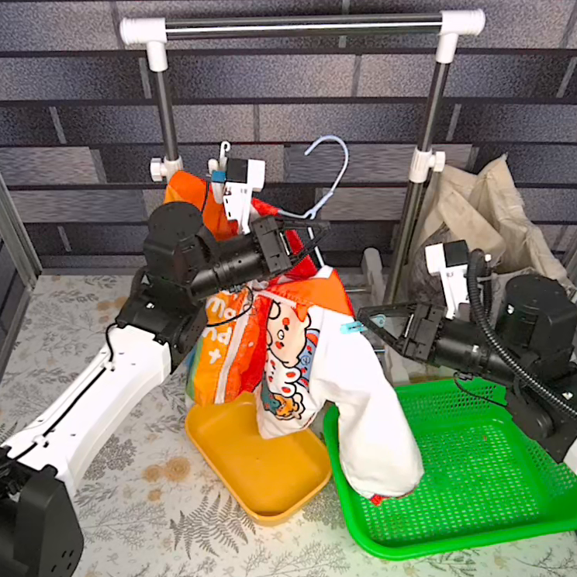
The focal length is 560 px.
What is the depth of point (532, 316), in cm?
53.6
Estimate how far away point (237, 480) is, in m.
0.94
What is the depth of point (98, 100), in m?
0.97
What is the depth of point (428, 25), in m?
0.68
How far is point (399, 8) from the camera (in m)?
0.87
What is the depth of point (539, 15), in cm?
87.4
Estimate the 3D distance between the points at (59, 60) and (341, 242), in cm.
64.0
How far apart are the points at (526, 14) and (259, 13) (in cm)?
41.3
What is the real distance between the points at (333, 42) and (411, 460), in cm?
66.2
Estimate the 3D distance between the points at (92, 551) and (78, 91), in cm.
75.2
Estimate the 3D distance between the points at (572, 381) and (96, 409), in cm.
45.7
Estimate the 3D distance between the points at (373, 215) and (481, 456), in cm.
51.1
